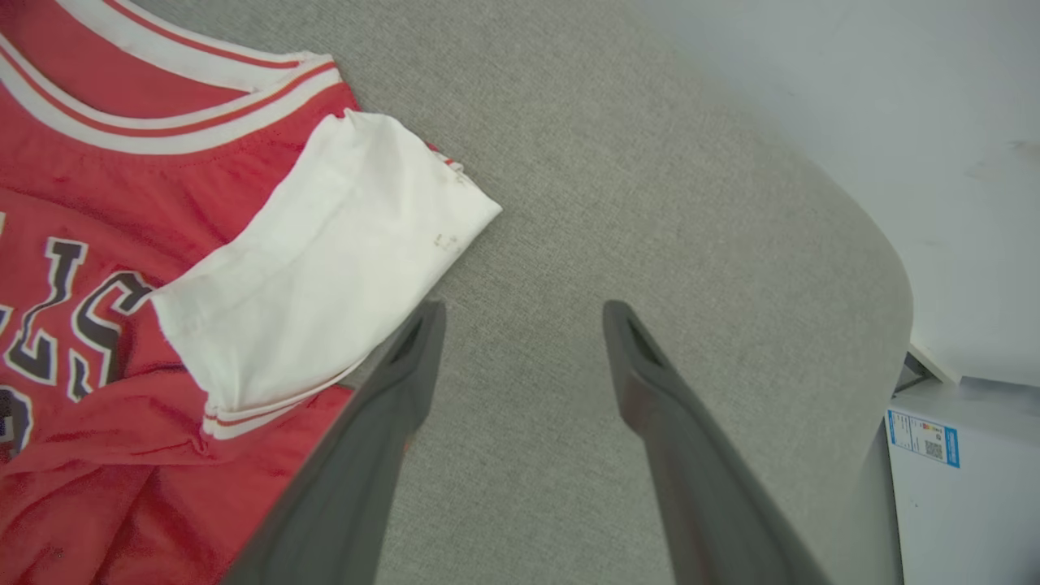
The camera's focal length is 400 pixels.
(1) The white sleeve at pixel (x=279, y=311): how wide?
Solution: approximately 8.1 cm
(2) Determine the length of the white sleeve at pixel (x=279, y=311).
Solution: approximately 13.6 cm
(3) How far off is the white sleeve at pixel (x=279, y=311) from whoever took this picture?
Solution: approximately 16.6 cm
